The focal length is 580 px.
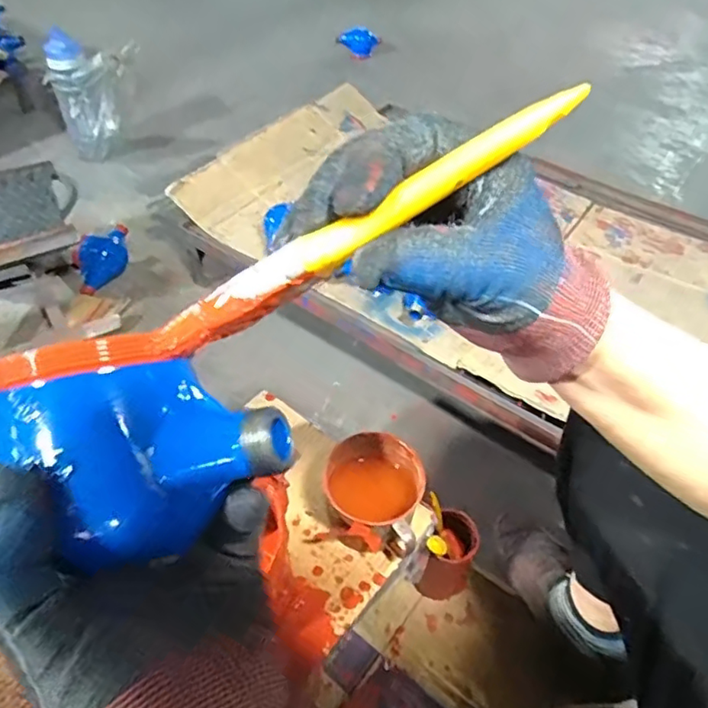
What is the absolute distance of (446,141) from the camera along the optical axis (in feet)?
0.70

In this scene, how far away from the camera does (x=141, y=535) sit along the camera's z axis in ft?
0.68

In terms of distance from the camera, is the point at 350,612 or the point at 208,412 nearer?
the point at 208,412

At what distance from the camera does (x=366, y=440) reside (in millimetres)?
578

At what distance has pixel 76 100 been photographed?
1451 mm

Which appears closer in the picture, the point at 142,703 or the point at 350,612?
the point at 142,703

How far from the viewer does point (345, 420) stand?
3.153ft

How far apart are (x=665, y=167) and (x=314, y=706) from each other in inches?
66.43

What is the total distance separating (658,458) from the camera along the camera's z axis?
325 millimetres

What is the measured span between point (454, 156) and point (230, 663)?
19.8 cm

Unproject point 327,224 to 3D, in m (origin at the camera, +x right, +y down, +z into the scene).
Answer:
(-0.010, -0.048, 0.215)

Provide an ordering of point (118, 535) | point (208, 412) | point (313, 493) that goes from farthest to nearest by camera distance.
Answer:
1. point (313, 493)
2. point (208, 412)
3. point (118, 535)

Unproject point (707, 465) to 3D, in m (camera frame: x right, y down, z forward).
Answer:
(0.191, 0.060, 0.315)

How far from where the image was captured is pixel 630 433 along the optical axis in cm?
31.9

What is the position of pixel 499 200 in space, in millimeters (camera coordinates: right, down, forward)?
(57, -61, 230)

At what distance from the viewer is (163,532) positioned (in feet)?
0.70

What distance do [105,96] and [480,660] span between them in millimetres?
1485

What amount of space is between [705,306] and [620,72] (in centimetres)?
163.0

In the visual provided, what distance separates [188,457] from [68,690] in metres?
0.08

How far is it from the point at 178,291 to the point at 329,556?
2.580 feet

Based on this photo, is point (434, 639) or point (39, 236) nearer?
point (434, 639)

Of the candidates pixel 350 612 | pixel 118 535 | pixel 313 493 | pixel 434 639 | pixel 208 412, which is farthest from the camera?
pixel 434 639

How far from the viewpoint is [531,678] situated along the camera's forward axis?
0.72 metres
